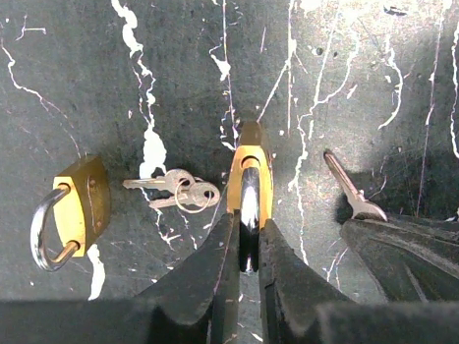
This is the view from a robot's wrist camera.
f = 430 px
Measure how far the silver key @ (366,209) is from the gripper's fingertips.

It measures 0.065 meters.

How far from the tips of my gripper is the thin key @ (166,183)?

Around 0.065 meters to the thin key @ (166,183).

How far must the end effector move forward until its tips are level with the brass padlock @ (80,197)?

0.021 meters more.

